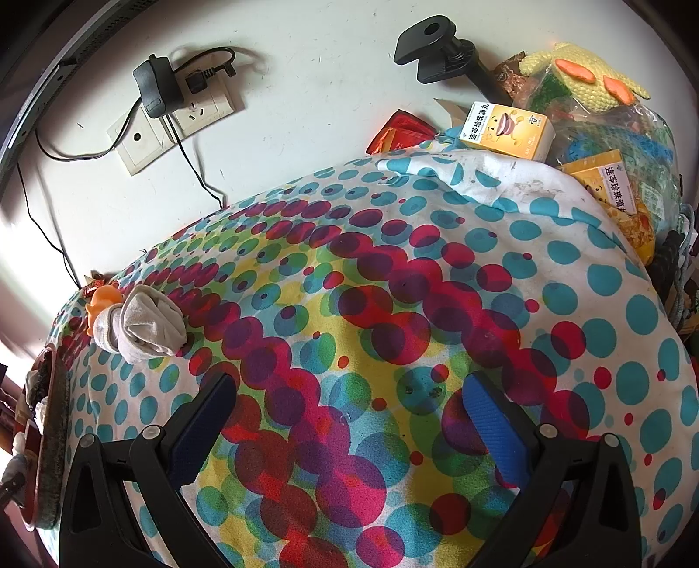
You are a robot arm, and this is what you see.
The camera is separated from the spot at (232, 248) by 256 mm.
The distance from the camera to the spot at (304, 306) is 176 mm.
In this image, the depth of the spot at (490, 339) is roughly 125 mm.
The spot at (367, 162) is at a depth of 298 mm.
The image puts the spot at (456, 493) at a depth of 83 mm.
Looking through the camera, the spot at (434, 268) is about 166 mm away.
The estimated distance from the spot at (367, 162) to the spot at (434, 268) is 198 mm.
